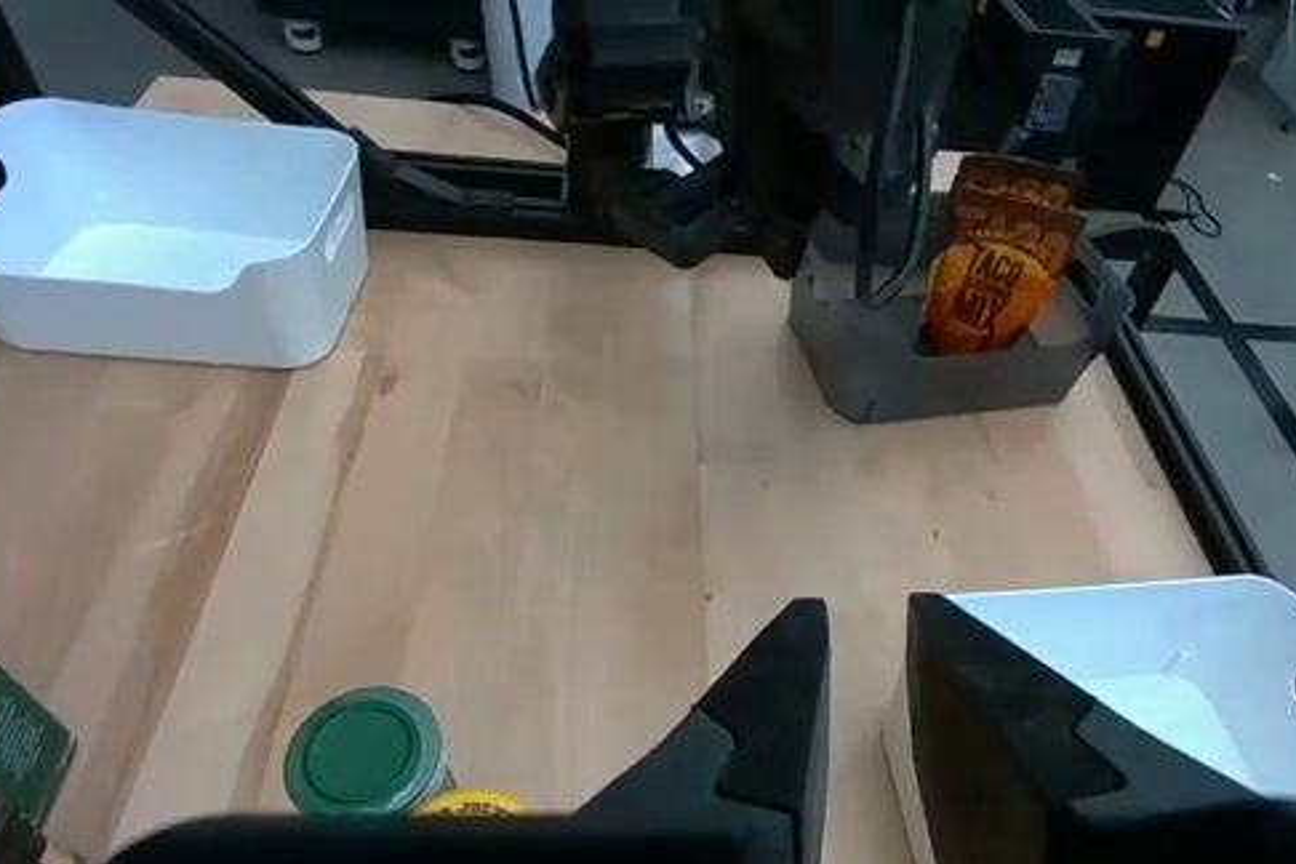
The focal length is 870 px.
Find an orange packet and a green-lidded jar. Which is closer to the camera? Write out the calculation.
Orange packet: pixel (996, 276), depth ≈ 54.6 cm
Green-lidded jar: pixel (366, 761), depth ≈ 26.1 cm
Compare the depths: 26.1 < 54.6
Closer to the camera: green-lidded jar
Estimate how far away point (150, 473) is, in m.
0.442
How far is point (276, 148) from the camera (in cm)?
51.9
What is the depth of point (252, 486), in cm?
44.6
